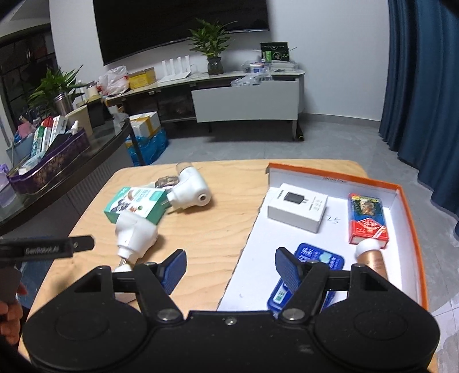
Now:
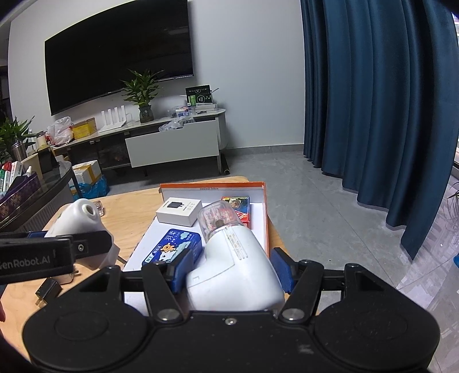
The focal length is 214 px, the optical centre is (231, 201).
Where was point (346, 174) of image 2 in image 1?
[423, 167]
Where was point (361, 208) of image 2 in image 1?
[434, 209]
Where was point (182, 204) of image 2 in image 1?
[305, 199]
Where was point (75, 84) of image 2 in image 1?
[131, 33]
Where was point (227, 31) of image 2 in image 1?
out of view
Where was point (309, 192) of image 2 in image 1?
[386, 177]
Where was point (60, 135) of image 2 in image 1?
[114, 85]
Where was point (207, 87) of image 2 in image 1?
[285, 44]
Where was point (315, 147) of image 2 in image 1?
[394, 129]
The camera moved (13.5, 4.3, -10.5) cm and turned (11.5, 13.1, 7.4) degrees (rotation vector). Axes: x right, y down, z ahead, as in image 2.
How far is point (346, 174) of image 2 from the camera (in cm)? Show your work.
In image 1: (423, 167)
Lens distortion: too large to triangulate
Depth by eye ~ 120.1 cm
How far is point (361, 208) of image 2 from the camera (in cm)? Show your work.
In image 1: (434, 209)
Lens distortion: too large to triangulate
Depth by eye ~ 104.8 cm
